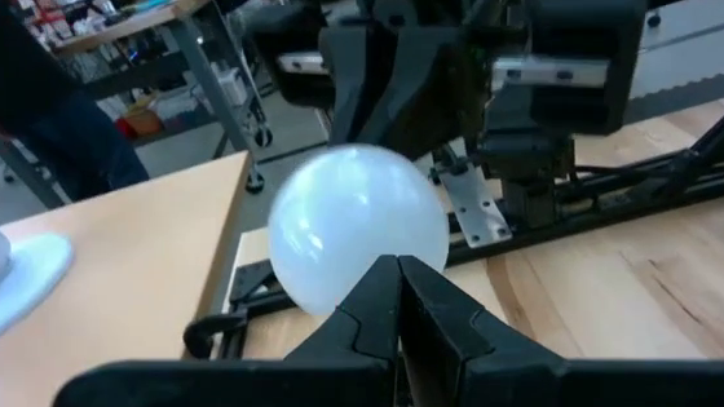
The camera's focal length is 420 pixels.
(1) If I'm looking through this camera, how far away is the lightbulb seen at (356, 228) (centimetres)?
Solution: 13.0cm
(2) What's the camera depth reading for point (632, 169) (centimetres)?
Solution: 47.8cm
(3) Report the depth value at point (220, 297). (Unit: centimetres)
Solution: 57.7cm
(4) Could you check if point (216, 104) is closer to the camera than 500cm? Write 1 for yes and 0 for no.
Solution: 1
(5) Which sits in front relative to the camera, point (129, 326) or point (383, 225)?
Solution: point (383, 225)
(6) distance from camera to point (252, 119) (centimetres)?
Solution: 275.7cm
